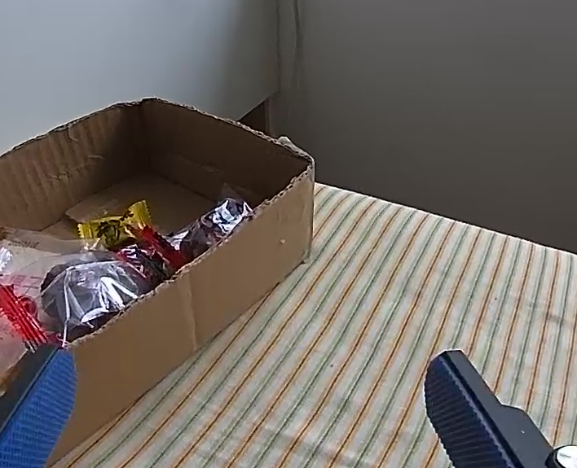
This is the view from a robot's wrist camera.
point [416, 307] further than 0.4 metres from cam
no

For the log: distance between the striped cloth at [407, 396] and the box at [236, 266]?
Roughly 0.103 metres.

am i right that point [465, 24] is further from camera than the box at [236, 266]
yes

